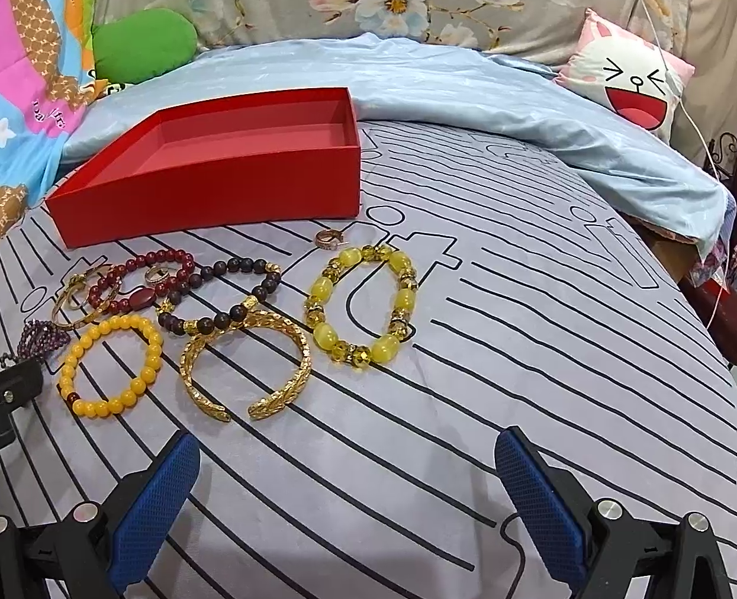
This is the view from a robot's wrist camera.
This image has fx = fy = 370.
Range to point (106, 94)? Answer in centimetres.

Around 64.9cm.

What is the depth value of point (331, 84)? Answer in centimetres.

It's 46.2cm away.

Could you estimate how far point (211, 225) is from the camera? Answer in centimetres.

I'd estimate 23.1cm.

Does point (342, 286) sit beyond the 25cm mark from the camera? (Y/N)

N

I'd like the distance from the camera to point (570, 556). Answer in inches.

Roughly 2.2in from the viewpoint.

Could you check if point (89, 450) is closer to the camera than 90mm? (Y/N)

N

